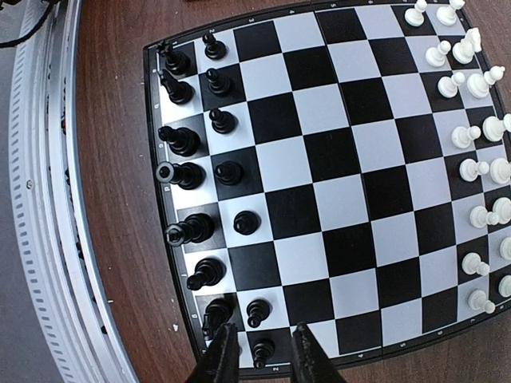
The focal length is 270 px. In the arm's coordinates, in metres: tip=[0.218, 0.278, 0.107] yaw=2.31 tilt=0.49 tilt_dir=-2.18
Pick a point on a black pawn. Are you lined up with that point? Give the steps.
Black pawn: pixel (262, 350)
Where the gripper would land: (278, 280)
Error right in the picture ≈ -0.012 m
Error up in the picture ≈ -0.052 m
Picture right, in the arm's axes = (cos(yaw), sin(yaw)) = (cos(2.31), sin(2.31)) = (-0.674, 0.739)
Picture up, in the arm's axes = (-sin(yaw), cos(yaw)) = (-0.739, -0.674)
Move = error right × picture right + error up × picture up = -0.012 × (-0.674, 0.739) + (-0.052) × (-0.739, -0.674) = (0.047, 0.026) m
Target = tip + move = (0.218, 0.278) + (0.047, 0.026) = (0.265, 0.304) m
Length of the move = √(0.047² + 0.026²) = 0.054 m
Lined up (within 0.02 m)? 0.054 ≥ 0.02, so no
